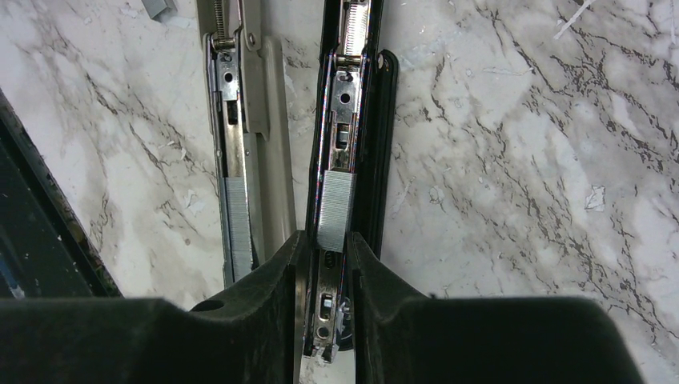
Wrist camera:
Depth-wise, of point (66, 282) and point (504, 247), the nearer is point (504, 247).
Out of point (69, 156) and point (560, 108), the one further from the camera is point (69, 156).
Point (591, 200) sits one hundred fifty-four millimetres from the camera.
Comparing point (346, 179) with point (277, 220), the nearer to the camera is point (346, 179).
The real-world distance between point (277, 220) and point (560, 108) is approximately one hundred forty-two millimetres.
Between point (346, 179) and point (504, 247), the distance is eighty-five millimetres.
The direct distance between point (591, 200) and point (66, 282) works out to three hundred twenty-eight millimetres.
